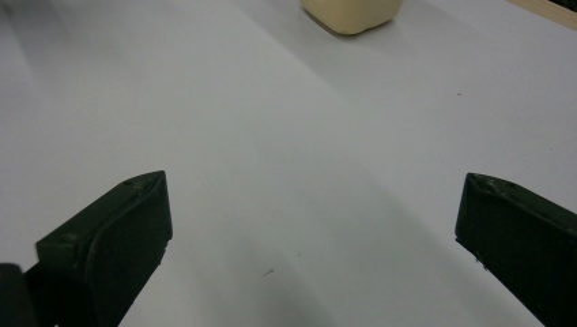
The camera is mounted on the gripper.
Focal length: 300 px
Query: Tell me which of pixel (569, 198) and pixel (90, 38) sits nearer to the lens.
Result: pixel (569, 198)
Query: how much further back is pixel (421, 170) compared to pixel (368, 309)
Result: about 4.7 cm
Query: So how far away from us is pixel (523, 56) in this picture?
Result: about 27.1 cm
